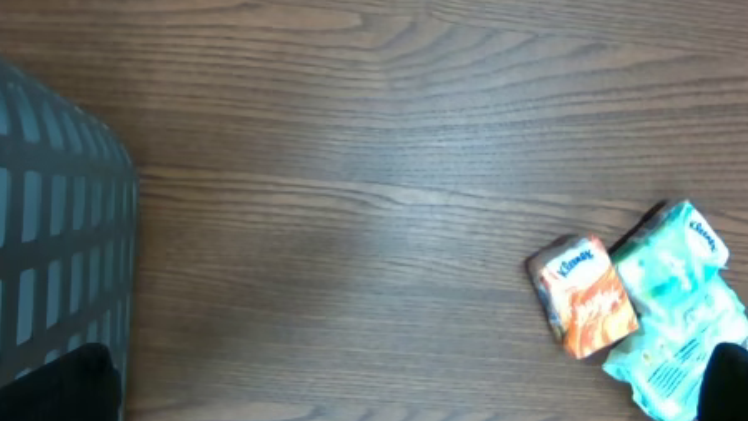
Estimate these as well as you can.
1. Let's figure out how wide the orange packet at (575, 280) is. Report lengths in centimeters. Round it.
The physical width of the orange packet at (575, 280) comes out to 5 cm.
